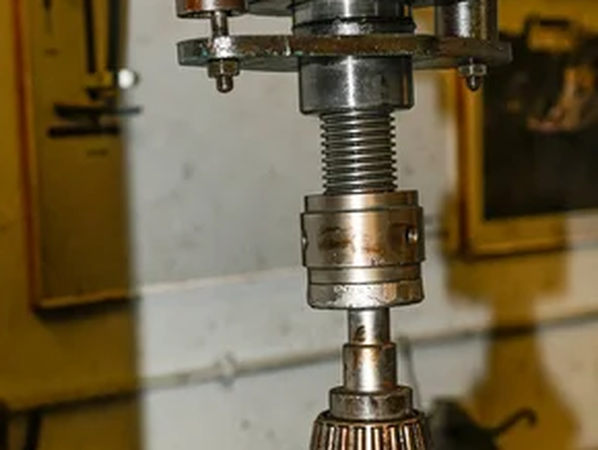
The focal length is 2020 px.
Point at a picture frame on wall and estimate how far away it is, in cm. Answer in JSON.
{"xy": [541, 124], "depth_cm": 267.8}
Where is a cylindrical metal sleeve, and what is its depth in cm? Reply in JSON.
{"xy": [473, 7], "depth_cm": 123.9}
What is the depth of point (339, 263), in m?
1.18
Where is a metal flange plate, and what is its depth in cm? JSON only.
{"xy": [339, 50], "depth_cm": 115.4}
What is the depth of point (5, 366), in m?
2.13
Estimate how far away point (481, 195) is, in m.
2.61
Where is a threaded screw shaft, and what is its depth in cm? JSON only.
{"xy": [357, 151], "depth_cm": 119.2}
